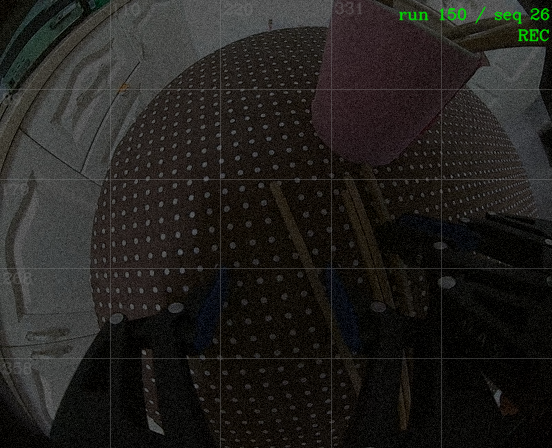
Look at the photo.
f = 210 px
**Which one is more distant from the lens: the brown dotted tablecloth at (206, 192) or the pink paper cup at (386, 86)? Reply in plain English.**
Looks like the brown dotted tablecloth.

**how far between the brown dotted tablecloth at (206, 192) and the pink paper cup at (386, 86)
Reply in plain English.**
About 0.120 m, straight-line.

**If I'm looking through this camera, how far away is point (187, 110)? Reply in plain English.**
It's about 0.153 m away.

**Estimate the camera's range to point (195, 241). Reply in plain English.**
Point (195, 241) sits about 0.124 m away.

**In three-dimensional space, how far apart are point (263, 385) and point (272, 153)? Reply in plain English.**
Close to 0.153 m.

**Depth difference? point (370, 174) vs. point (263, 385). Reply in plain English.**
Point (370, 174) is 0.037 m farther back.

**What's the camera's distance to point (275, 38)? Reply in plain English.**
Estimated at 0.186 m.

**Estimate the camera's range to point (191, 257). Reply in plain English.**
0.121 m, roughly.

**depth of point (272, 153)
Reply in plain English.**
That's 0.141 m.

